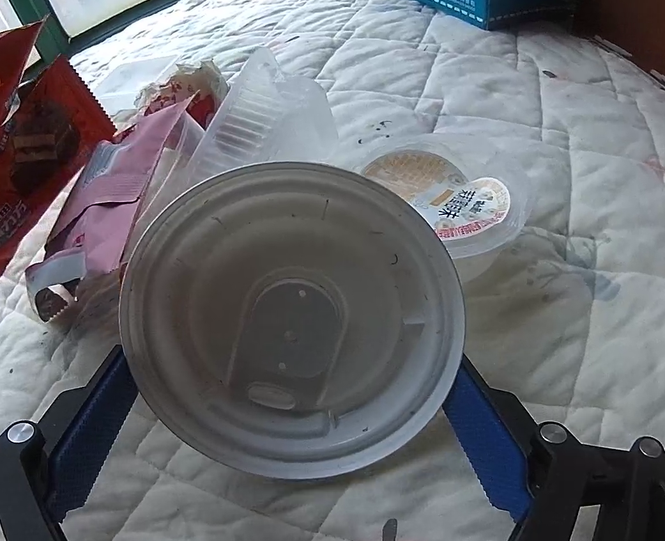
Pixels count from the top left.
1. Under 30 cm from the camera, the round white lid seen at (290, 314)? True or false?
true
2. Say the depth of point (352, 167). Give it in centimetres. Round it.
19 cm
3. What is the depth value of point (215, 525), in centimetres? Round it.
11 cm
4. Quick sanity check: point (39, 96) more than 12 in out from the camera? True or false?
false
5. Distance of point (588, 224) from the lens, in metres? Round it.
0.15 m
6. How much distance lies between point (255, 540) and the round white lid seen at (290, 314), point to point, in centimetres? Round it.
8 cm
